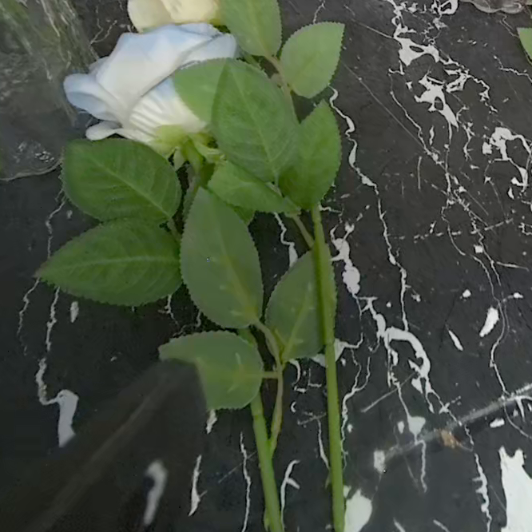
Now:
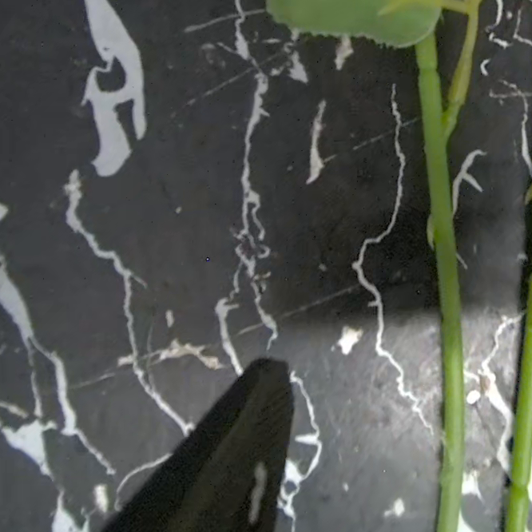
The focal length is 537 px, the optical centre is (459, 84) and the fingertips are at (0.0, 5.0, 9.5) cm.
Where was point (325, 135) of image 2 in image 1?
[200, 478]
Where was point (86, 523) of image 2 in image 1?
out of view
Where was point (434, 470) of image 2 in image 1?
out of view
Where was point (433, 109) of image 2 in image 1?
[262, 439]
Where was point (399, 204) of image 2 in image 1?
[248, 512]
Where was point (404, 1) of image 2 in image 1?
[241, 381]
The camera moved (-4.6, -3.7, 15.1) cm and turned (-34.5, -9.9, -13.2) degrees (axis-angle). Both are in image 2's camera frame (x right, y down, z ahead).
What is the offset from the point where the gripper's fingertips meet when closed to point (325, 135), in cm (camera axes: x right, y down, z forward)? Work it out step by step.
Match in image 1: (200, 478)
Lens distortion: small, but non-square pixels can throw off triangulation
Depth by eye: about 12.9 cm
Right of the camera = (x - centre x) * depth / focal length = (325 - 459) * 12.9 / 537 = -3.2 cm
Down from the camera = (y - centre y) * depth / focal length = (135 - 84) * 12.9 / 537 = 1.2 cm
From the fingertips = (right, down, depth) - fingertips = (-3.2, 1.2, 12.9) - (0.0, 5.0, 9.5) = (-3.2, -3.8, 3.4) cm
Between the fingers? no
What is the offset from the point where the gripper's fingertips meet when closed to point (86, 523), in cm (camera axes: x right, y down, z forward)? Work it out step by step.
Match in image 1: out of view, so can't triangulate
Depth by eye: about 12.5 cm
Right of the camera: about -8.7 cm
Down from the camera: about 9.6 cm
From the fingertips = (right, down, depth) - fingertips = (-8.7, 9.6, 12.5) - (0.0, 5.0, 9.5) = (-8.7, 4.6, 3.0) cm
Between the fingers? no
